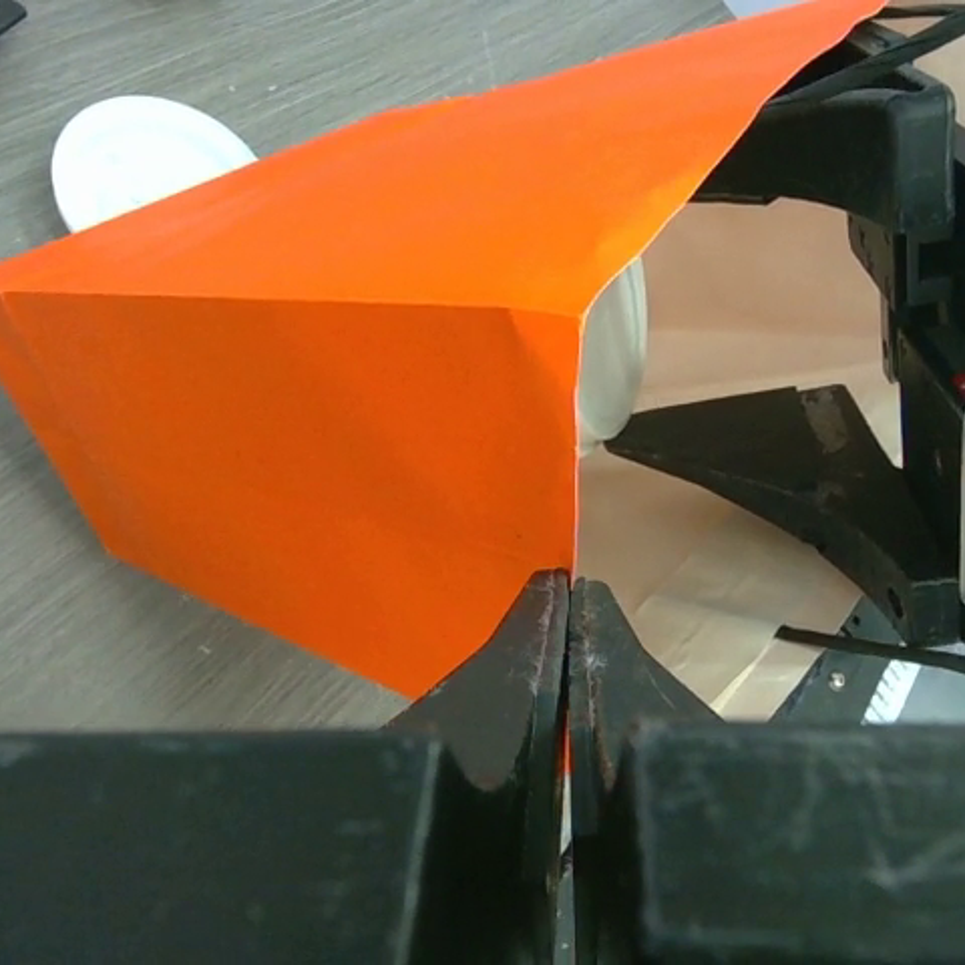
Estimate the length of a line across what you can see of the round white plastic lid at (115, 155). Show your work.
Physical span ~ 7.5 cm
Opposite edges: (53, 180), (211, 119)
Span in the image = sqrt((211 - 53)**2 + (180 - 119)**2) = 169 px
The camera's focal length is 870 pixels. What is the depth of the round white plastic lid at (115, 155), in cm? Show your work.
Depth = focal length * physical span / span in the image = 870 * 7.5 / 169 = 38.6 cm
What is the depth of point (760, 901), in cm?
3.0
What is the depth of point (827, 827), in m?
0.03
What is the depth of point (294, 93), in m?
0.45
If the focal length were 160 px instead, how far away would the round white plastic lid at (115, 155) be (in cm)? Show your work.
Depth = focal length * physical span / span in the image = 160 * 7.5 / 169 = 7.1 cm
